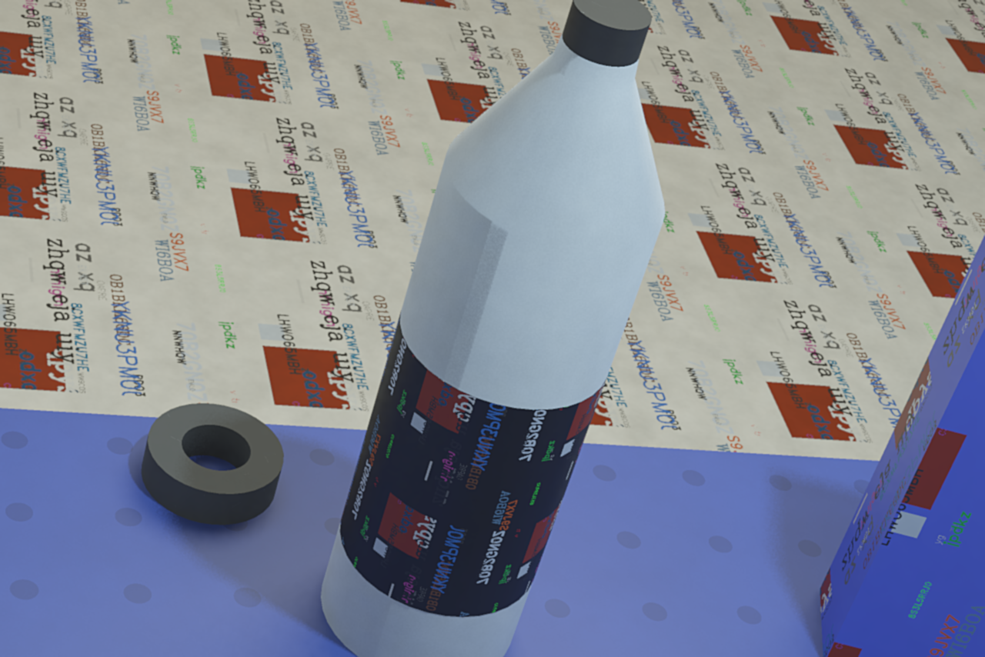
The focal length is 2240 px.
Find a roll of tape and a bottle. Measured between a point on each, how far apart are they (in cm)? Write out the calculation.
Roll of tape: at (207, 485), depth ≈ 100.3 cm
Bottle: at (500, 351), depth ≈ 86.3 cm
Gap in the image plane ≈ 14.4 cm
Depth gap = 100.3 - 86.3 = 14.0 cm
Straight-line distance = sqrt(gap in the image plane^2 + depth gap^2) = sqrt(14.4^2 + 14.0^2) = 20.1 cm
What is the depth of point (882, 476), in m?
1.024
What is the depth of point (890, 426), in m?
2.808
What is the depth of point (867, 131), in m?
3.419
